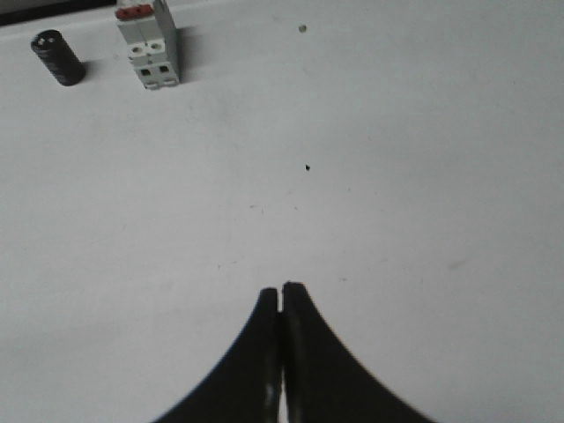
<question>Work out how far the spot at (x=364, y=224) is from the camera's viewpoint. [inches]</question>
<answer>13.5 inches</answer>
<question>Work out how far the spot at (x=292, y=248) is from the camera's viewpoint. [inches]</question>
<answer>13.3 inches</answer>
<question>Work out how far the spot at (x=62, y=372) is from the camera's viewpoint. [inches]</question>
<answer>12.2 inches</answer>
